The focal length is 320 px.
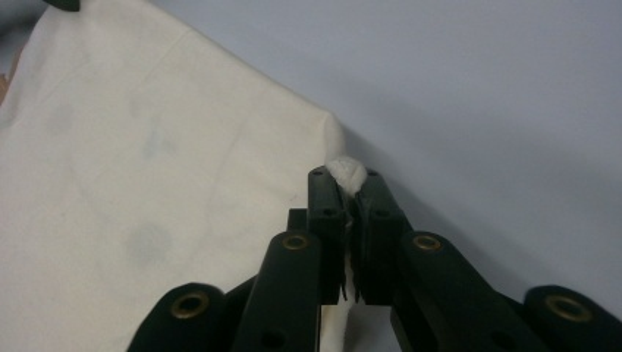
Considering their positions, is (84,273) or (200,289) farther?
(84,273)

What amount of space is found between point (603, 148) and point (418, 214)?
0.229 feet

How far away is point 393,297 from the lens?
0.08 m

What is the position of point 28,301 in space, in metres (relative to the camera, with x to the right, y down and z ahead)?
(-0.128, 0.057, 0.144)

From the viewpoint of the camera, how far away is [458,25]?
155mm

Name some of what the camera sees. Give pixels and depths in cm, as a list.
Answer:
- garment (147, 182): 16.0 cm

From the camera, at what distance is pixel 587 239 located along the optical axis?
10.3 cm

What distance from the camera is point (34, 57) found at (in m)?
0.22

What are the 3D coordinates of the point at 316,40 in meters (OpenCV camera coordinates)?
(0.004, -0.075, 0.174)

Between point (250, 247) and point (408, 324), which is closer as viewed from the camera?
point (408, 324)

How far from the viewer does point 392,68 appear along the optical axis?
152mm

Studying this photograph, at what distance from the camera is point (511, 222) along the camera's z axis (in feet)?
0.36

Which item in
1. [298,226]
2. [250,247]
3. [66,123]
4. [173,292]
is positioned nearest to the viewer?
[173,292]

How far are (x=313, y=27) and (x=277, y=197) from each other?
0.354 feet

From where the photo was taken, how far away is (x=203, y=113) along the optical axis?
167 mm

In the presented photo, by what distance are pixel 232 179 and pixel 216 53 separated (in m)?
0.08

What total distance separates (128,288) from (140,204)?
42 millimetres

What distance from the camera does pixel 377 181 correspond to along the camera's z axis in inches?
3.79
